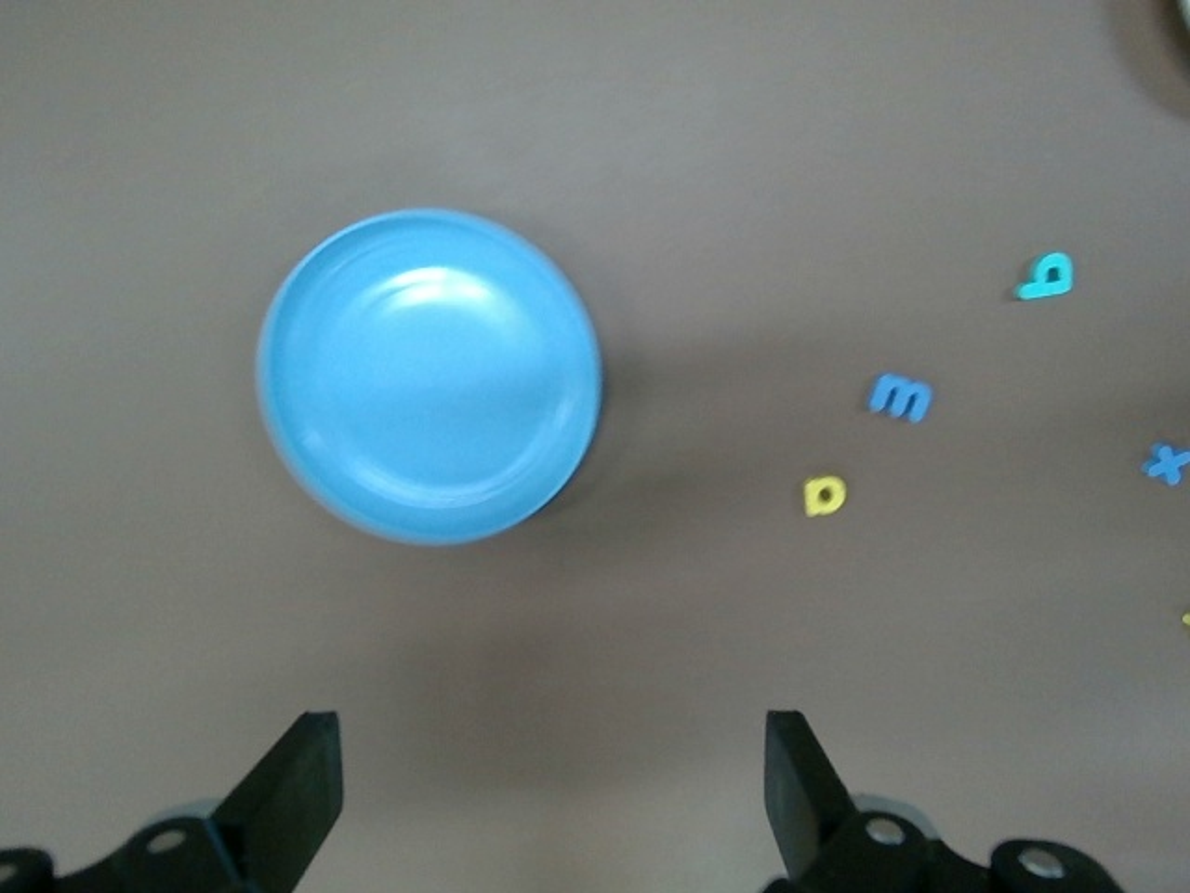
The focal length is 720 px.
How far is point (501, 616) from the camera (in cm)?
48.9
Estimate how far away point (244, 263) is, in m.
0.423
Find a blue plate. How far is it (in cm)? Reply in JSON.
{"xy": [428, 358], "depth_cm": 43.7}
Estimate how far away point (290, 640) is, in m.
0.488
